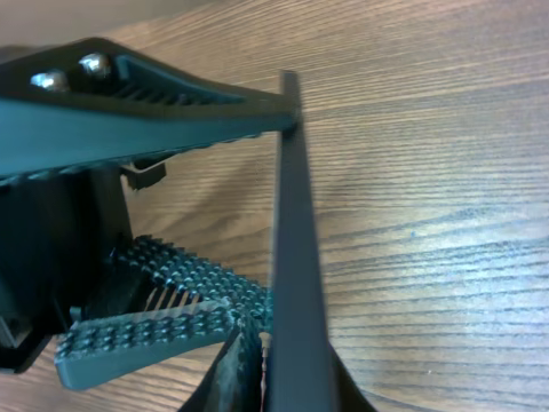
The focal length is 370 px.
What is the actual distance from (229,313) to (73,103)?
0.092 metres

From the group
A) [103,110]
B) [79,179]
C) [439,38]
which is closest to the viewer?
[103,110]

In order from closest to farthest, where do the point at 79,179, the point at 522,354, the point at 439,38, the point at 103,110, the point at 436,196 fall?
the point at 103,110
the point at 79,179
the point at 522,354
the point at 436,196
the point at 439,38

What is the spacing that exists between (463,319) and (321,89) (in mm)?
214

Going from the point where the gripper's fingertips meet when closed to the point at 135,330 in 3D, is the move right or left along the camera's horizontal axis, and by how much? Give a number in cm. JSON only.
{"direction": "left", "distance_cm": 5.3}

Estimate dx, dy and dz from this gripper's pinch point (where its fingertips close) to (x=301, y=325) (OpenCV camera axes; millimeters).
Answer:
(1, -16, -36)

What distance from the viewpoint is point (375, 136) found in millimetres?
291

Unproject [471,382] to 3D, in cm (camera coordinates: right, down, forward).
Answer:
(11.7, 10.5, 21.5)

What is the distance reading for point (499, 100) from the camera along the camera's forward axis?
26.3 centimetres

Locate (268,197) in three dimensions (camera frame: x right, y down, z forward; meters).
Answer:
(-0.005, -0.007, 0.311)

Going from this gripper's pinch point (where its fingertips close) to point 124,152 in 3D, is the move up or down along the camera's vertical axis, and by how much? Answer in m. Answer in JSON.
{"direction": "up", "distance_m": 0.047}

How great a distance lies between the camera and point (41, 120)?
0.272 feet

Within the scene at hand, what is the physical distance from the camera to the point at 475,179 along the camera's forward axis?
9.92 inches

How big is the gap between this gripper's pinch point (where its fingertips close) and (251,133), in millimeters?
55

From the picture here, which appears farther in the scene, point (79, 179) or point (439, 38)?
point (439, 38)

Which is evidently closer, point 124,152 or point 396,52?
point 124,152

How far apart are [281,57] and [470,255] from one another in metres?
0.245

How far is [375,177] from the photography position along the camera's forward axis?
280 mm

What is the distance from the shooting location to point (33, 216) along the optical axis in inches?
4.58

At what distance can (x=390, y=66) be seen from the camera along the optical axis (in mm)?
308

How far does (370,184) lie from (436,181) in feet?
0.155

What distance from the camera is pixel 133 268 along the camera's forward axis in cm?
15.9

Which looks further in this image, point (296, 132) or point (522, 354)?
point (522, 354)

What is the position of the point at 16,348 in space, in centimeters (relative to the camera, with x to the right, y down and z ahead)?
(-8.9, 4.9, 13.1)

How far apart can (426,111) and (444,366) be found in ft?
0.597

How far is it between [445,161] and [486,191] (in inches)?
1.37

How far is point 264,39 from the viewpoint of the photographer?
1.226ft
